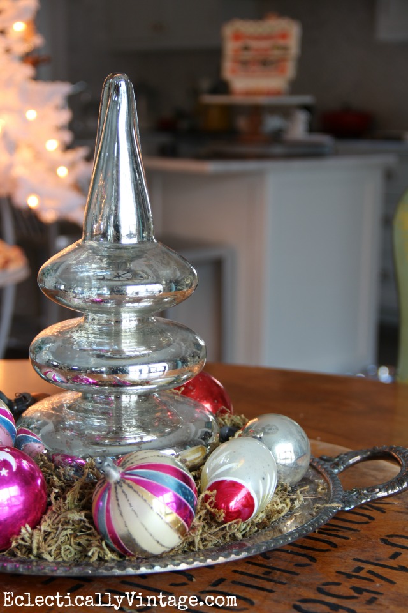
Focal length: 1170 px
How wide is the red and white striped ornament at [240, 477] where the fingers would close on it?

about 0.048 m

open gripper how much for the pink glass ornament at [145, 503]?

about 0.063 m

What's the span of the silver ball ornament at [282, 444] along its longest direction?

about 0.050 m

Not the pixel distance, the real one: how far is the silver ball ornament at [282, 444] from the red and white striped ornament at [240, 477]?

about 0.063 m

